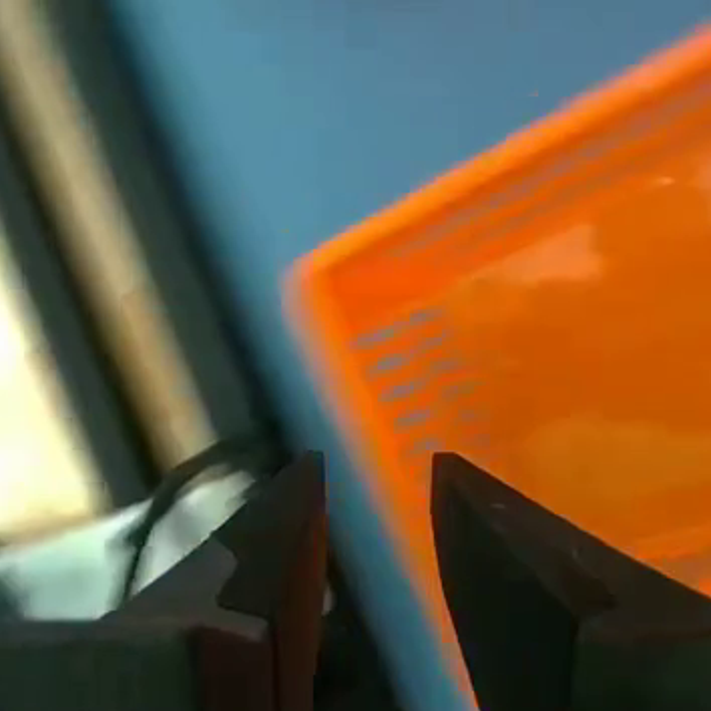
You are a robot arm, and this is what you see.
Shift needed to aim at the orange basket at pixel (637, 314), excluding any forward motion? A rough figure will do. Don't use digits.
Right: seven centimetres, up: one centimetre

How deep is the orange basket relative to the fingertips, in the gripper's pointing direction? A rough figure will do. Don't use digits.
Five centimetres

